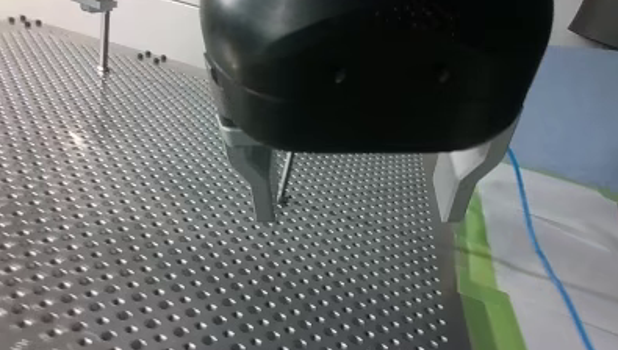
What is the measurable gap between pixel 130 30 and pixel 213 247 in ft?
3.69

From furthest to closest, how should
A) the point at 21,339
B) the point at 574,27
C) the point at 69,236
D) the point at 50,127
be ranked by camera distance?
the point at 574,27
the point at 50,127
the point at 69,236
the point at 21,339

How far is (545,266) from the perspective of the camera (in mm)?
533

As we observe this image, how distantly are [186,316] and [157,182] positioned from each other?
0.640 feet

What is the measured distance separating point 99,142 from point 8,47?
34.4 cm

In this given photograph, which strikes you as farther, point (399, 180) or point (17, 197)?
point (399, 180)

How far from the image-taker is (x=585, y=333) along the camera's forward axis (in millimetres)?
432

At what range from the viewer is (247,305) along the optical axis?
35.8 centimetres

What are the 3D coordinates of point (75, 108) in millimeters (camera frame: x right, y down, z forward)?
(-289, -82, 605)

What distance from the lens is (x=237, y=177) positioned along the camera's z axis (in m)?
0.54

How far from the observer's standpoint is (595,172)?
93.2 centimetres

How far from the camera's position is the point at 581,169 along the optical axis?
939 mm

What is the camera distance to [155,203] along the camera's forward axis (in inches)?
17.89

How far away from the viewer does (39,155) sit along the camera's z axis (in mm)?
484

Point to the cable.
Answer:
(543, 258)

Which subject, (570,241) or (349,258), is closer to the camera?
(349,258)

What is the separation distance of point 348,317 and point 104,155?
316mm

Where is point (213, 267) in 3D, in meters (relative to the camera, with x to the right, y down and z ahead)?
(-0.078, 0.076, 0.388)
